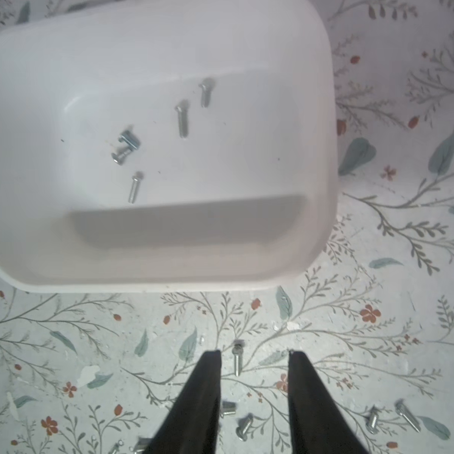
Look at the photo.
wrist cam up-down from the gripper axis to the storage box at (10, 177) = 29 millimetres up
tool tip to the storage box at (10, 177) along axis = 126 millimetres
the storage box at (10, 177) sideways distance from gripper = 189 millimetres left
